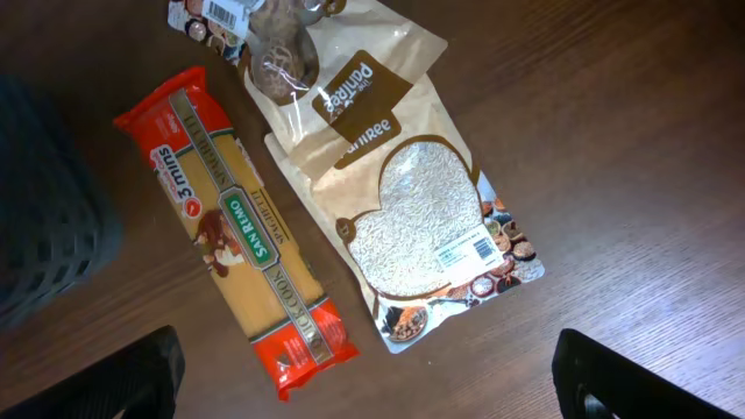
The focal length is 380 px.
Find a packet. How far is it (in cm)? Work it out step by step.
Position in the image: (177, 123)
Opposite edges: (156, 90), (322, 369)
Size in pixels = sqrt((322 - 156)^2 + (369 - 90)^2) = 325 px
True size: about 29.8 cm
Distance from the camera = focal length * true size / size in pixels = 380 * 29.8 / 325 = 34.8 cm
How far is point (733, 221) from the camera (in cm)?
31.9
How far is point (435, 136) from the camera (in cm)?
33.7
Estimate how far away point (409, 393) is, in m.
0.359
